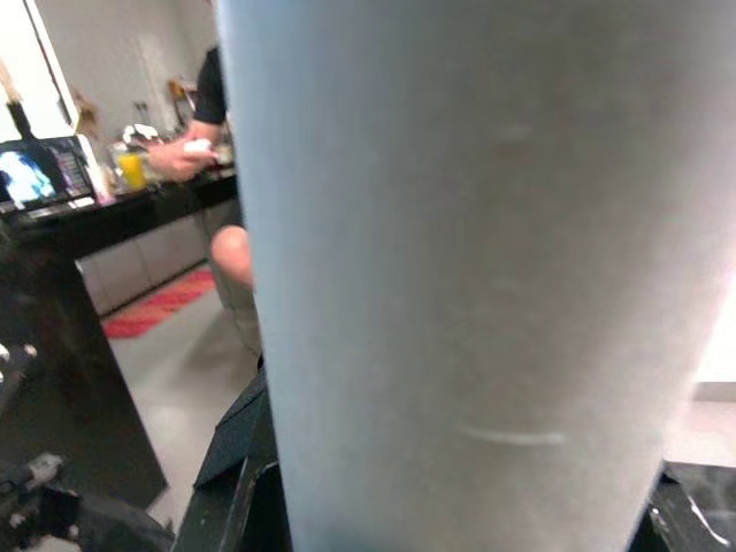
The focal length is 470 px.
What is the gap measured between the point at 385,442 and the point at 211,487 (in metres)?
0.028

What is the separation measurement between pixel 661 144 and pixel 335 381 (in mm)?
44

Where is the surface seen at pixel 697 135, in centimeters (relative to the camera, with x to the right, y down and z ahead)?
(3.4, -1.4, 4.7)

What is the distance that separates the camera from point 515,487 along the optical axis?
55 millimetres

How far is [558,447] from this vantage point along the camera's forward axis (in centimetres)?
5.4

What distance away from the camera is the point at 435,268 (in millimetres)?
50

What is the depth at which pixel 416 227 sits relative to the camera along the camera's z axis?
0.163 feet

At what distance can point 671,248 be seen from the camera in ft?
0.162

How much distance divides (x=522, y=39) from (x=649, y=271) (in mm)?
28

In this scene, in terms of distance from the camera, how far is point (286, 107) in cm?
5.3

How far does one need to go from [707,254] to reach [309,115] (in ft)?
0.153

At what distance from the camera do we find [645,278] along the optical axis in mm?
49

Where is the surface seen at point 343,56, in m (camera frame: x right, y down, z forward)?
(-0.003, -0.022, 0.049)

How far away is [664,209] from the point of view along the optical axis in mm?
48

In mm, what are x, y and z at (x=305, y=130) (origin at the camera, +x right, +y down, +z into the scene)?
(-7, -16, 52)

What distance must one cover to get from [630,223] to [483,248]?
15 millimetres

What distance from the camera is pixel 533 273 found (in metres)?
0.049

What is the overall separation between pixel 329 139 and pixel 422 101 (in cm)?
1.1
